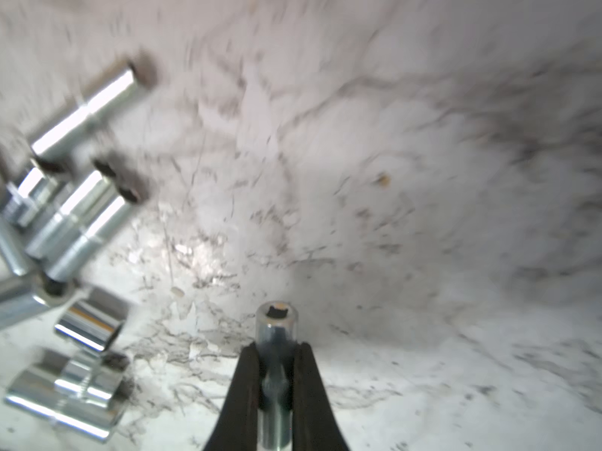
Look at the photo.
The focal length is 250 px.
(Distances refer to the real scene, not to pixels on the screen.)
**What is the Euclidean distance between the point at (253, 183) and the point at (14, 141)? Reply in plain English.**
My estimate is 9.8 cm.

**For this image, determine the depth of the point at (253, 183). Reply in plain English.**
Roughly 9.9 cm.

**From the camera, how far is the point at (444, 136)? Reply in plain English.**
It's 10.0 cm away.

**How far away from the viewer does the point at (108, 128) sit? Reply in plain English.**
Depth: 9.1 cm.

**Compute the depth of the point at (367, 436) in camera coordinates. Reply in plain English.**
The camera is 13.0 cm from the point at (367, 436).

**Check whether the distance from the camera to the point at (332, 352) is below 5 cm.**
nope

**what depth is the point at (14, 141) at
Reply in plain English.**
Close to 9.0 cm.

**What's the z-distance of the point at (380, 350) from the camera? Reply in plain English.**
It's 11.9 cm away.

